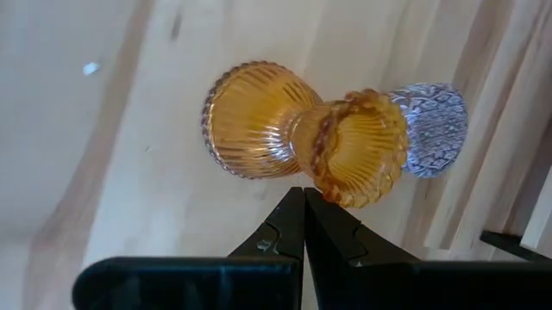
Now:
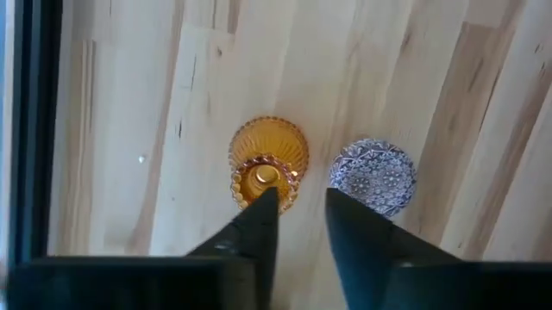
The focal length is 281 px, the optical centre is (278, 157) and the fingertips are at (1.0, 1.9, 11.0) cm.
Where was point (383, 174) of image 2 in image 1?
[446, 122]
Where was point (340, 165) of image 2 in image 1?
[411, 106]
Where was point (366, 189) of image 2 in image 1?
[430, 138]
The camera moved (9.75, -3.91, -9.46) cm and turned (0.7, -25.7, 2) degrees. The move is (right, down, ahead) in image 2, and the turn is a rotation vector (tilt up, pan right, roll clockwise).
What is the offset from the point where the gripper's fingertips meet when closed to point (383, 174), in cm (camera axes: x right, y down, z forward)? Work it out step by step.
Same point in image 1: (446, 122)
Lens distortion: small
Without the rotation = (446, 122) rotated by (-0.7, 25.7, -2) degrees = (700, 95)
Disparity in x = 700 - 383 = 317 px
Pixels from centre = 700 - 278 = 422 px
Depth = (focal length * move right - pixels from centre * move ahead) / disparity = (281 * 9.75 - 422 * (-9.46)) / 317 = (2739.75 - (-3992.12)) / 317 = 6731.87 / 317 = 21.2 cm
Right of the camera = (x - centre x) * depth / focal length = (383 - 278) * 21.2 / 281 = 7.9 cm
Down from the camera = (y - centre y) * depth / focal length = (174 - 157) * 21.2 / 281 = 1.3 cm
From the fingertips = (right, down, depth) - fingertips = (7.9, 1.3, 21.2) - (1.0, 1.9, 11.0) = (6.9, -0.6, 10.2) cm
Between the fingers? no
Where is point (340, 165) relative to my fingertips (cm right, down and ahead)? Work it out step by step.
Same point in image 1: (411, 106)
Lens distortion: small
Without the rotation = (411, 106) rotated by (-0.7, 25.7, -2) degrees = (621, 79)
Disparity in x = 621 - 340 = 281 px
Pixels from centre = 621 - 278 = 343 px
Depth = (focal length * move right - pixels from centre * move ahead) / disparity = (281 * 9.75 - 343 * (-9.46)) / 281 = (2739.75 - (-3244.78)) / 281 = 5984.53 / 281 = 21.3 cm
Right of the camera = (x - centre x) * depth / focal length = (340 - 278) * 21.3 / 281 = 4.7 cm
Down from the camera = (y - centre y) * depth / focal length = (165 - 157) * 21.3 / 281 = 0.6 cm
From the fingertips = (right, down, depth) - fingertips = (4.7, 0.6, 21.3) - (1.0, 1.9, 11.0) = (3.7, -1.3, 10.3) cm
Between the fingers? no
